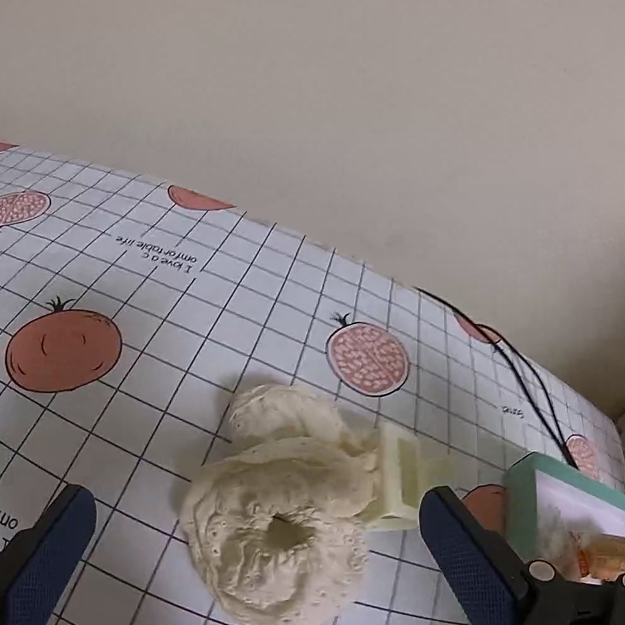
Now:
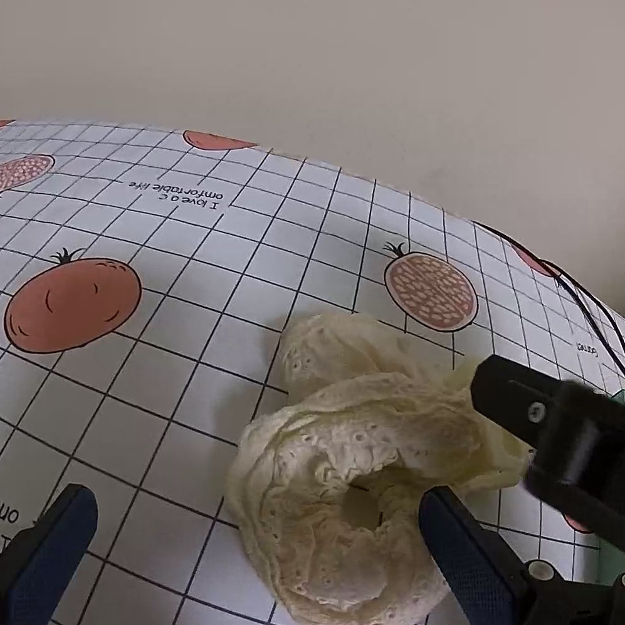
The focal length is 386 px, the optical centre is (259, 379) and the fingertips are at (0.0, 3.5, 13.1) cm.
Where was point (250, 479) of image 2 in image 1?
[199, 508]
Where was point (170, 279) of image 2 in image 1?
[146, 338]
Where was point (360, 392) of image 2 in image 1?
[282, 452]
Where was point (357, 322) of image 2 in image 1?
[292, 393]
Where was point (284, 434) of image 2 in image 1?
[226, 476]
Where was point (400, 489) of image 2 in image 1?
[312, 522]
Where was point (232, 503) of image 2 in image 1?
[185, 524]
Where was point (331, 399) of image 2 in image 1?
[261, 455]
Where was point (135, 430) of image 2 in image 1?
[113, 463]
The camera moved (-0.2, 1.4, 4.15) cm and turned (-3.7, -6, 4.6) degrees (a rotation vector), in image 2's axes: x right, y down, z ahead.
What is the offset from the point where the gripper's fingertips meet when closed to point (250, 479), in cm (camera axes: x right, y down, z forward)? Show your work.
In image 1: (199, 508)
Lens distortion: small
With the camera's turn undone = (199, 508) rotated by (3.7, 6, -4.6) degrees = (250, 482)
Shift in y = 482 − 479 = 3 px, too small to triangulate
Estimated depth ≈ 11.2 cm
Right of the camera = (x − centre x) × depth ÷ focal length = (250 − 259) × 11.2 ÷ 386 = -0.3 cm
Down from the camera = (y − centre y) × depth ÷ focal length = (479 − 379) × 11.2 ÷ 386 = 2.9 cm
From the fingertips = (right, down, depth) − fingertips = (-0.3, 2.9, 11.2) − (0.0, 3.5, 13.1) = (-0.3, -0.6, -1.9) cm
Would the fingertips close on that exact spot? yes
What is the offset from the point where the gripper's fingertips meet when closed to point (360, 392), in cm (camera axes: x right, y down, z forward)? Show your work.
In image 1: (282, 452)
Lens distortion: small
With the camera's turn undone = (282, 452) rotated by (3.7, 6, -4.6) degrees = (327, 424)
Shift in x = 327 − 360 = -33 px
Pixels from centre = 327 − 259 = 68 px
Depth = (focal length × move right − pixels from centre × move ahead) ÷ shift = (386 × (-0.2) − 68 × 4.15) ÷ (-33) = (-77.2 − 282.2) ÷ (-33) = -359.4 ÷ (-33) = 10.9 cm
Right of the camera = (x − centre x) × depth ÷ focal length = (360 − 259) × 10.9 ÷ 386 = 2.9 cm
Down from the camera = (y − centre y) × depth ÷ focal length = (392 − 379) × 10.9 ÷ 386 = 0.4 cm
From the fingertips = (right, down, depth) − fingertips = (2.9, 0.4, 10.9) − (0.0, 3.5, 13.1) = (2.9, -3.1, -2.2) cm
Would the fingertips close on that exact spot? no
